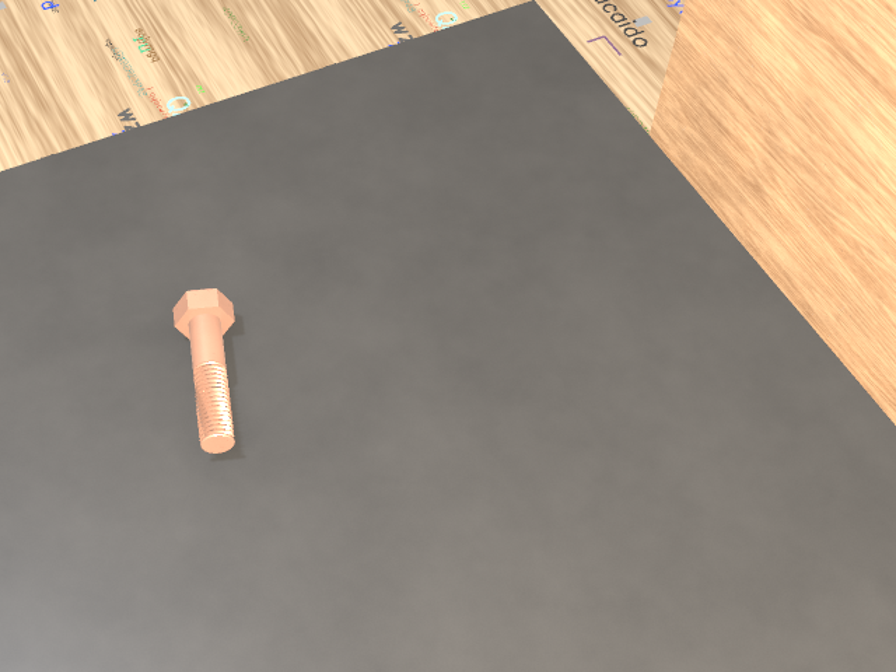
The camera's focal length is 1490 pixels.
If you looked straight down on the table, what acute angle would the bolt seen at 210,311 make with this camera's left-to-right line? 80 deg
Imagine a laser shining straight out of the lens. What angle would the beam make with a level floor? 53 deg
